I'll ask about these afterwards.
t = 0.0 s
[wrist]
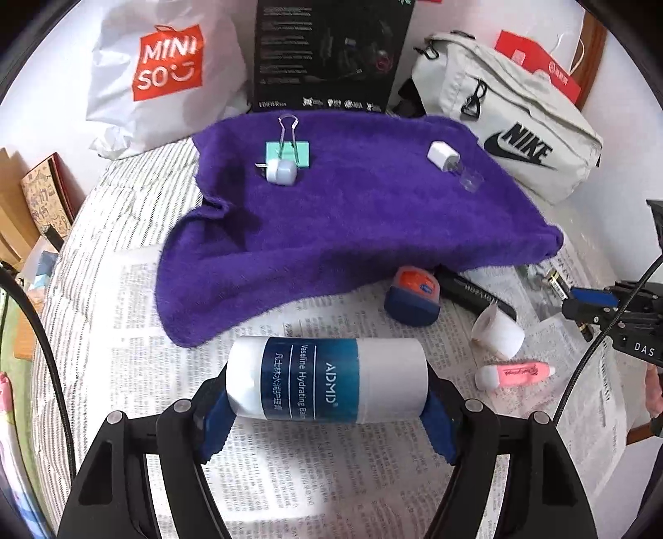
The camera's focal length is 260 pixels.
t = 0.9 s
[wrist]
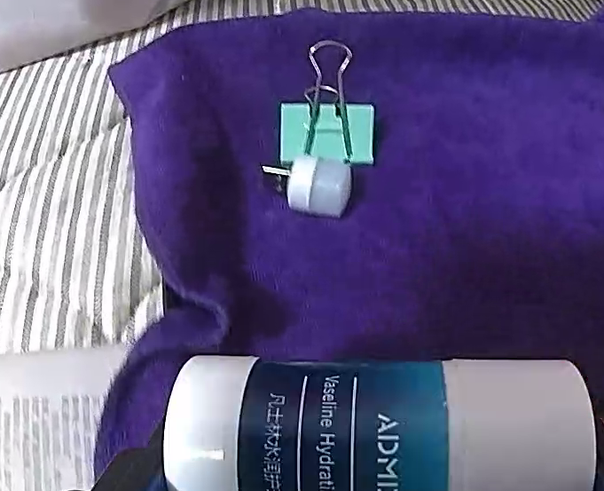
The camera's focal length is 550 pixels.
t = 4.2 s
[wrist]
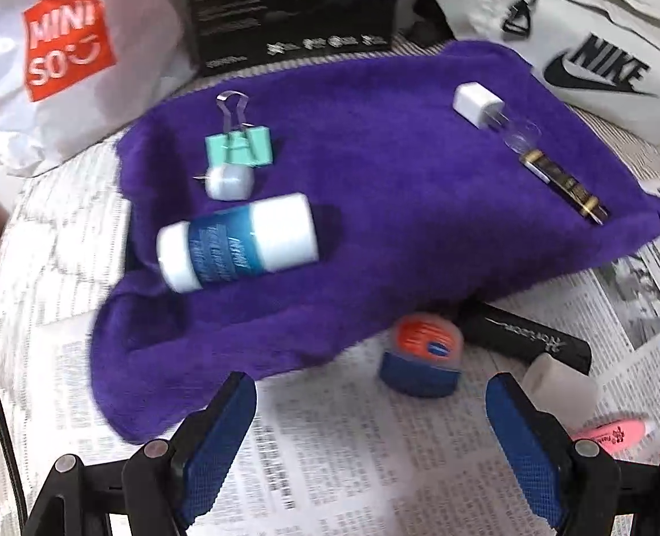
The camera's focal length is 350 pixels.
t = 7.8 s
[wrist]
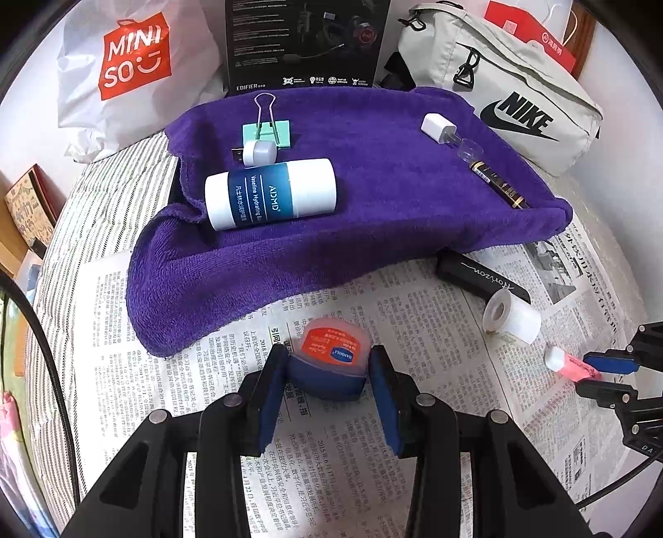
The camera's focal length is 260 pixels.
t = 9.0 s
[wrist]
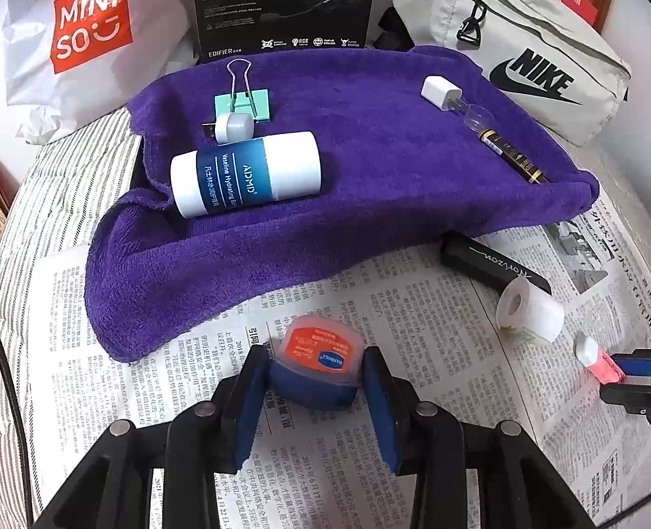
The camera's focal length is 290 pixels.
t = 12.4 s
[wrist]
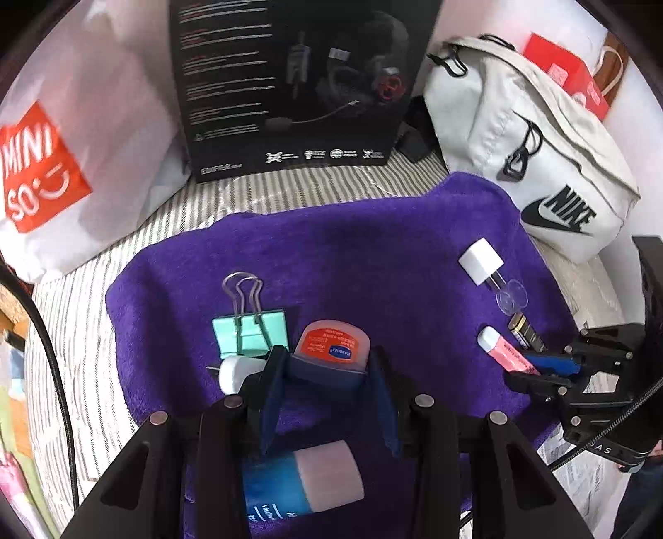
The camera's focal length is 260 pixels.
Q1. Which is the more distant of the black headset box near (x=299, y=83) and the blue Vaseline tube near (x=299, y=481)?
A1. the black headset box

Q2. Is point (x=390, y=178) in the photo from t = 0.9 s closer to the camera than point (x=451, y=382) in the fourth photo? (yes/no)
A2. no

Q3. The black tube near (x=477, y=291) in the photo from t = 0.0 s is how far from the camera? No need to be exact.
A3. 17 cm

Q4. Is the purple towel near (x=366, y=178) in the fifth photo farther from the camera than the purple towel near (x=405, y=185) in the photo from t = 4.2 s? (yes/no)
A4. no

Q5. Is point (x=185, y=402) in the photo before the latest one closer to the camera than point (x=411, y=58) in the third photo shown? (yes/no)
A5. yes

